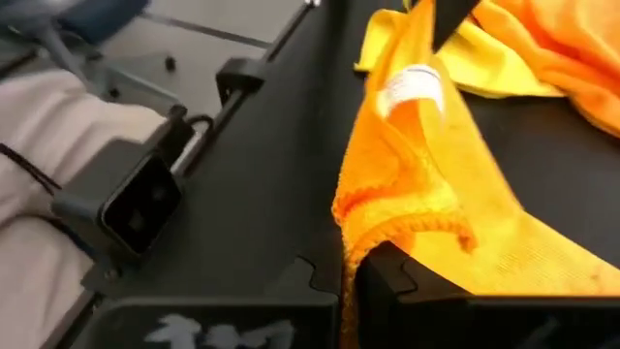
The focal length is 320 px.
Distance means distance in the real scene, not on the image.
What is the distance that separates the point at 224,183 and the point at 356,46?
0.648 feet

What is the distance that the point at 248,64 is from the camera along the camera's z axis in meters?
0.271

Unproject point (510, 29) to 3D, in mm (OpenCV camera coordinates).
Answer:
(191, -141, 299)

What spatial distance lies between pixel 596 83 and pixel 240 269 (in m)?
0.323

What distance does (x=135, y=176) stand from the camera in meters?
0.146

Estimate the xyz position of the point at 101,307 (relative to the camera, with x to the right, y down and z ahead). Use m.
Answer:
(-0.102, 0.064, 0.150)

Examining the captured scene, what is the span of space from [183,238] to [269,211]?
1.99 inches

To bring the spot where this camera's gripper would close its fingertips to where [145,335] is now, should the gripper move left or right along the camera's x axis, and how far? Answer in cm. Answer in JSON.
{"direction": "left", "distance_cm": 3.0}

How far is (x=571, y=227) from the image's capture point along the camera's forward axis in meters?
0.193

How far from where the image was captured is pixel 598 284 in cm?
15.7

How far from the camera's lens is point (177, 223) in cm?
18.1

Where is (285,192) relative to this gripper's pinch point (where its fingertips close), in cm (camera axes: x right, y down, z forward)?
(-2.7, -0.8, 8.9)

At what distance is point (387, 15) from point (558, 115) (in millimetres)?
183

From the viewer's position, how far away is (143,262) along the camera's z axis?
0.547ft

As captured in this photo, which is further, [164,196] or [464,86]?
[464,86]

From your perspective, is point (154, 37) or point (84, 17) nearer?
point (84, 17)

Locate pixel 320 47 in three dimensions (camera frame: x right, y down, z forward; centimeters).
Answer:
(0.8, -12.3, 30.1)

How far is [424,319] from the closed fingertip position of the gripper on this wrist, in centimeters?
6.4

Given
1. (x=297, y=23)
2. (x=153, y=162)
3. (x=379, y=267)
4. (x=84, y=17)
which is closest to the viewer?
(x=379, y=267)

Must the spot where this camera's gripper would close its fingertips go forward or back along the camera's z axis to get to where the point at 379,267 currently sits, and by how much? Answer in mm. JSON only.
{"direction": "back", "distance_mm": 40}

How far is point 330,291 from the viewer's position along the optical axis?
58mm

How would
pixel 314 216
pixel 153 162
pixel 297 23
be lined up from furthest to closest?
pixel 297 23 → pixel 314 216 → pixel 153 162

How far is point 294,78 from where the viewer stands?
27.0 centimetres

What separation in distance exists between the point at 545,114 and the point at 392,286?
27.6 cm

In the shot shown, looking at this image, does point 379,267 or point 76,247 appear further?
point 76,247

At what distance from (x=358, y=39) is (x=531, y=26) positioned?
0.535ft

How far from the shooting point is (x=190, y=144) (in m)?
0.219
